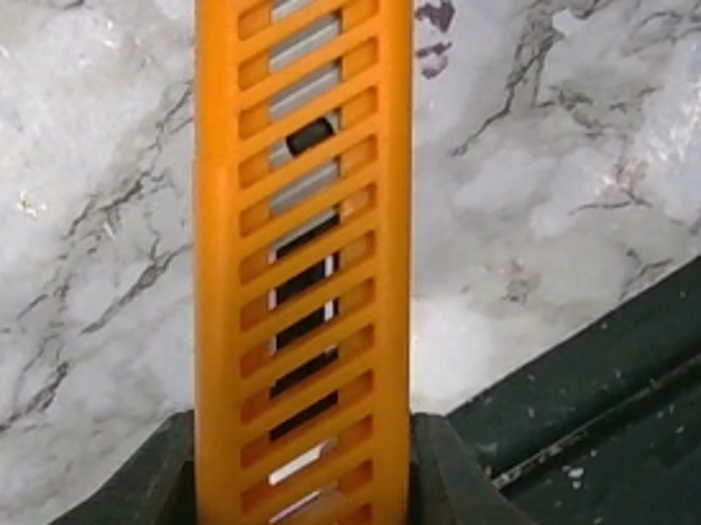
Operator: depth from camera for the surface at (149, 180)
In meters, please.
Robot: 0.271m
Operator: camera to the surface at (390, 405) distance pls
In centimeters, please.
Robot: 11.1cm
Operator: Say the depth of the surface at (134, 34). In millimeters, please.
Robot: 264mm
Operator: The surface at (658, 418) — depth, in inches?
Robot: 11.2in
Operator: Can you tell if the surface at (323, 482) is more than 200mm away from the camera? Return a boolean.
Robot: false
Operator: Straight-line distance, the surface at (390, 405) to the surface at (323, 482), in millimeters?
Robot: 11mm
